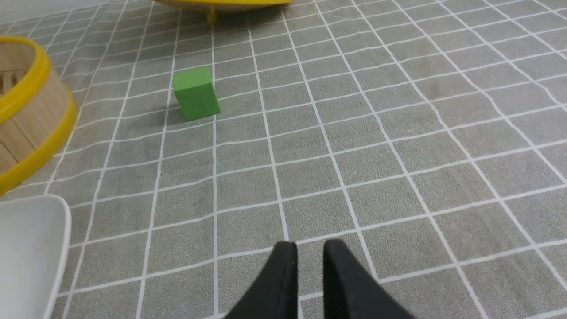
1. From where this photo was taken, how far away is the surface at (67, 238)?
26.9 cm
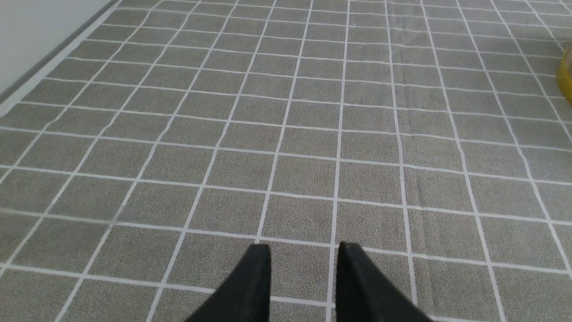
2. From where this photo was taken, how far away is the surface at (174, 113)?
37.7 cm
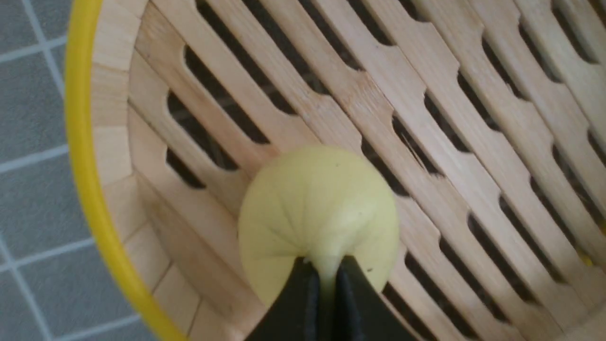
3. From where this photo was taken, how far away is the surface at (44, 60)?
17.6 cm
